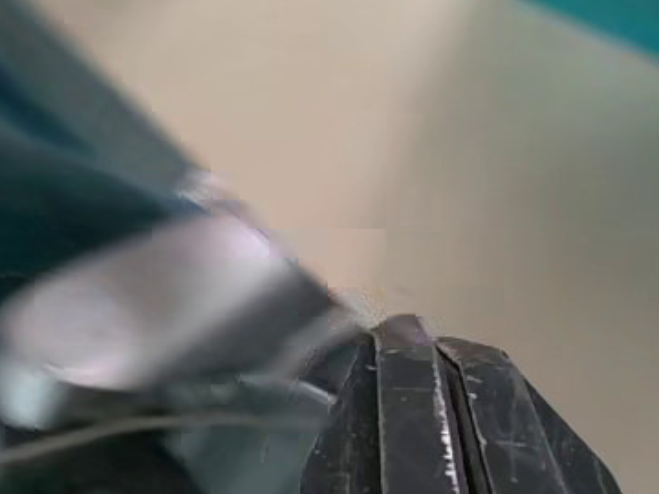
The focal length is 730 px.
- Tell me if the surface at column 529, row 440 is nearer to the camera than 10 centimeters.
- yes
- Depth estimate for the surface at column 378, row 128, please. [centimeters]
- Somewhere near 21.4 centimeters.
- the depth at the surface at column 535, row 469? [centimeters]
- Looks like 6.2 centimeters.
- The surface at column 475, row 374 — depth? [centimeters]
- The depth is 7.4 centimeters.
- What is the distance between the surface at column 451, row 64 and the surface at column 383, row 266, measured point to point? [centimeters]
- They're about 5.9 centimeters apart.
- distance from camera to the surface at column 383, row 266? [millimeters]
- The surface at column 383, row 266 sits about 205 millimeters away.
